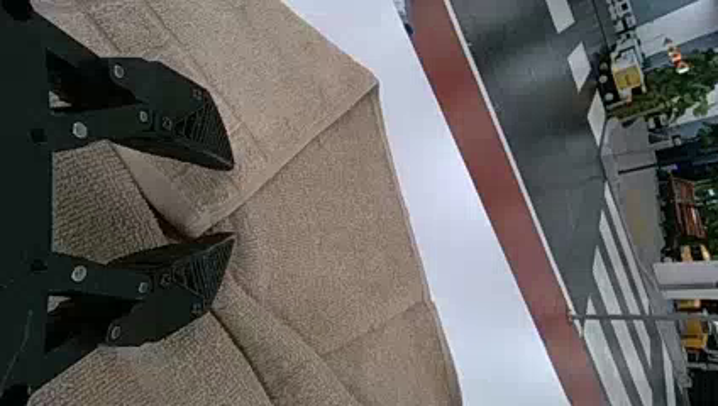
the point at column 566, row 124 range from camera:
4.5 meters
camera-nearest of the point at column 539, row 156 and the point at column 563, row 112:
The point at column 539, row 156
range to the point at column 630, row 237:
5.7 meters
